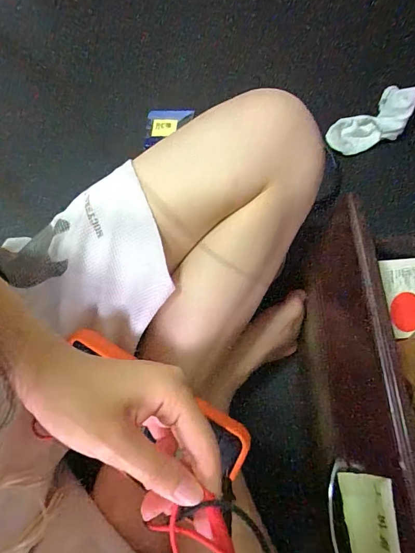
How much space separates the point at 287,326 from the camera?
434 millimetres

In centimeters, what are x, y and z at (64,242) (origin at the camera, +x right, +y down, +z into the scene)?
(-13.7, -3.3, 36.7)

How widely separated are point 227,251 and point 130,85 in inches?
8.10

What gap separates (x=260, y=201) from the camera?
0.340m

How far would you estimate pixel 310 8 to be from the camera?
38.2 centimetres

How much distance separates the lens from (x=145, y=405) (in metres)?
0.208

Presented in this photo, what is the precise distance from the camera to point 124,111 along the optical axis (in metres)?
0.443

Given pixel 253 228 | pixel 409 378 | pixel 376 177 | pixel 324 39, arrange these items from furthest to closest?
pixel 376 177
pixel 324 39
pixel 409 378
pixel 253 228

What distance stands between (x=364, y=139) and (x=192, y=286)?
0.421 meters

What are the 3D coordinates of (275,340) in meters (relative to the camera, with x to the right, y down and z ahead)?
(0.077, 0.073, 0.434)

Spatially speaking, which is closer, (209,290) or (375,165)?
(209,290)

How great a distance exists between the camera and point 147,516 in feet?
0.652

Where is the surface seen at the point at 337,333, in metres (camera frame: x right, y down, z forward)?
(0.156, 0.068, 0.461)

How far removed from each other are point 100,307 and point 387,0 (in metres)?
0.441

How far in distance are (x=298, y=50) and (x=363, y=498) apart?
47.1cm

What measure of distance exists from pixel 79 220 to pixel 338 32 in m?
0.360

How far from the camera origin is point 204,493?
0.661 feet

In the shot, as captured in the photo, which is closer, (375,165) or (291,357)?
(291,357)

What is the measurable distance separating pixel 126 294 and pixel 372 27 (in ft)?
1.358

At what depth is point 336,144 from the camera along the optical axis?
0.593 meters

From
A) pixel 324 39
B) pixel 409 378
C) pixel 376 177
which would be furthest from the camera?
pixel 376 177

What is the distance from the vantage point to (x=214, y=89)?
480mm
